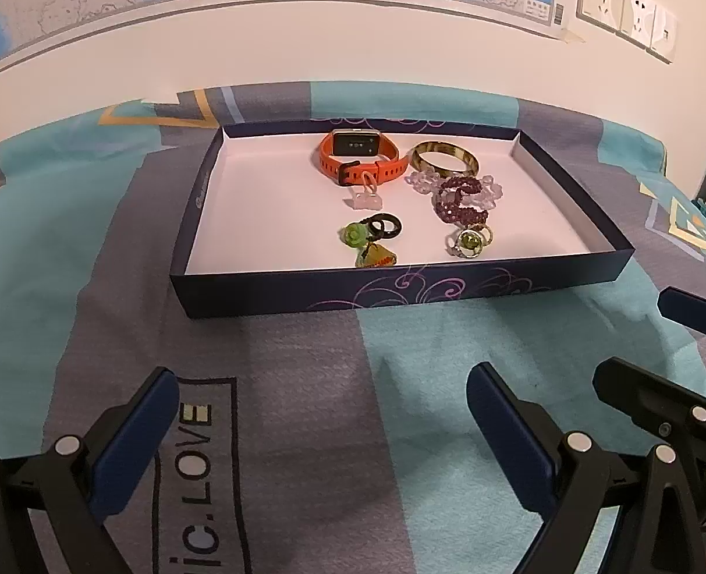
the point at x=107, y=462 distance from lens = 59 mm
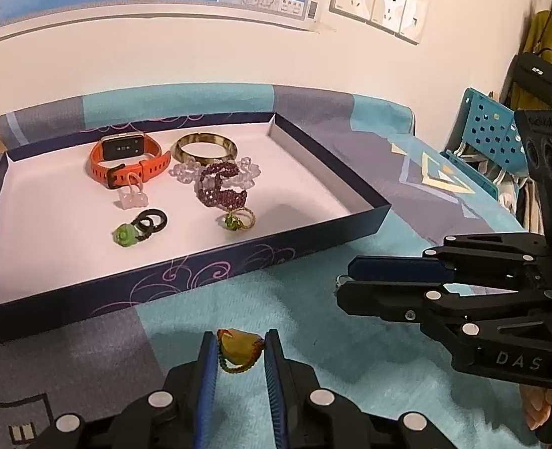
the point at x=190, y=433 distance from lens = 62 mm
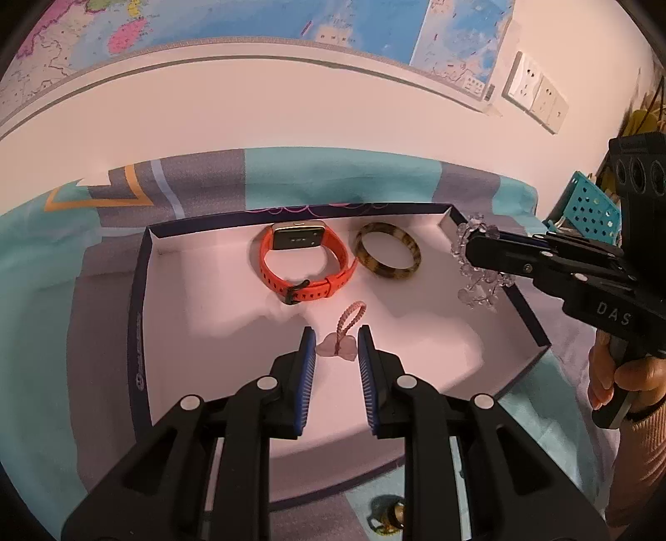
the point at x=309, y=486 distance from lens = 102 mm
